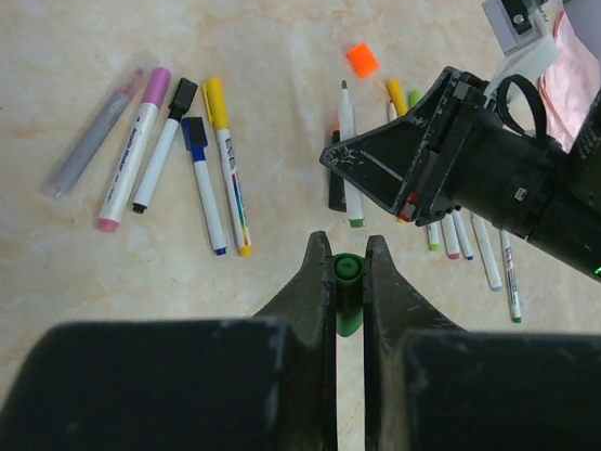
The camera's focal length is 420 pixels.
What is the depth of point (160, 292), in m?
0.29
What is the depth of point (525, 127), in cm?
64.0
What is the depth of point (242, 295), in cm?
32.2
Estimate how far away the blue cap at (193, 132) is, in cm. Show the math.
Real span ≈ 3.2 cm
Edges: (190, 117), (200, 159)
Apparent span = √((200 − 190)² + (159 − 117)²) = 43 px
Distance from the camera = focal length × real span / apparent span = 420 × 3.2 / 43 = 31.3 cm
